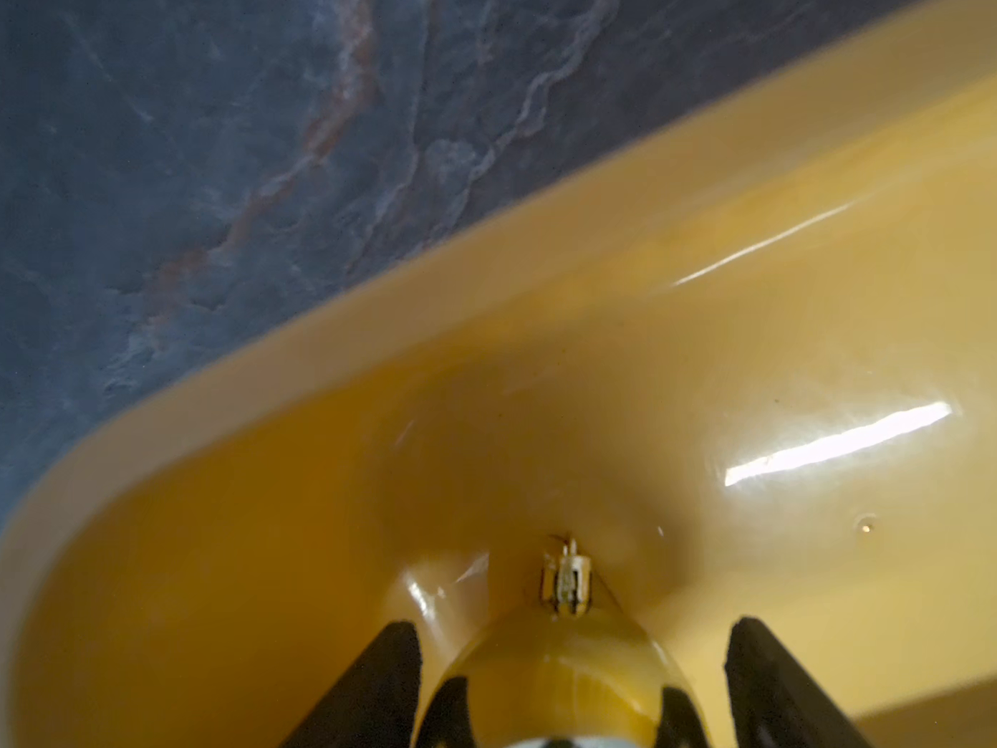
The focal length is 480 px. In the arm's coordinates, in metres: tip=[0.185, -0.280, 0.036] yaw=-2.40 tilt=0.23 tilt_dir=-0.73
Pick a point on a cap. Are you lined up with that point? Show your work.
Cap: pixel (566, 577)
Going straight down, the gripper lands at: (563, 593)
Error right in the image ≈ 0.001 m
Error up in the image ≈ 0.003 m
Image right, in the arm's axes = (cos(yaw), sin(yaw)) = (cos(-2.40), sin(-2.40)) = (-0.737, -0.675)
Image up, in the arm's axes = (-sin(yaw), cos(yaw)) = (0.675, -0.737)
Move = error right × image right + error up × image up = 0.001 × (-0.737, -0.675) + 0.003 × (0.675, -0.737) = (0.001, -0.003) m
Goal = tip + move = (0.185, -0.280) + (0.001, -0.003) = (0.186, -0.283) m
Distance to move = √(0.001² + (-0.003)²) = 0.003 m
Lined up (within 0.02 m)? 0.003 < 0.02, so yes
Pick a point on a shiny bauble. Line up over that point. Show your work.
Shiny bauble: pixel (560, 690)
Going straight down, the gripper lands at: (563, 593)
Error right in the image ≈ 0.000 m
Error up in the image ≈ 0.012 m, after correcting for the viewing angle (in raw pixels, the point is below the landing spot)
Image right, in the arm's axes = (cos(yaw), sin(yaw)) = (cos(-2.40), sin(-2.40)) = (-0.737, -0.675)
Image up, in the arm's axes = (-sin(yaw), cos(yaw)) = (0.675, -0.737)
Move = error right × image right + error up × image up = 0.000 × (-0.737, -0.675) + 0.012 × (0.675, -0.737) = (0.008, -0.009) m
Goal = tip + move = (0.185, -0.280) + (0.008, -0.009) = (0.193, -0.289) m
Distance to move = √(0.008² + (-0.009)²) = 0.012 m
Lined up before the move (within 0.02 m)? 0.012 < 0.02, so yes
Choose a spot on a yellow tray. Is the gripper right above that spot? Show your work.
Yellow tray: pixel (836, 286)
Going straight down, the gripper lands at: (563, 593)
Error right in the image ≈ 0.054 m
Error up in the image ≈ 0.065 m
Image right, in the arm's axes = (cos(yaw), sin(yaw)) = (cos(-2.40), sin(-2.40)) = (-0.737, -0.675)
Image up, in the arm's axes = (-sin(yaw), cos(yaw)) = (0.675, -0.737)
Move = error right × image right + error up × image up = 0.054 × (-0.737, -0.675) + 0.065 × (0.675, -0.737) = (0.004, -0.084) m
Goal = tip + move = (0.185, -0.280) + (0.004, -0.084) = (0.189, -0.364) m
Distance to move = √(0.004² + (-0.084)²) = 0.084 m
Lined up (within 0.02 m)? 0.084 ≥ 0.02, so no
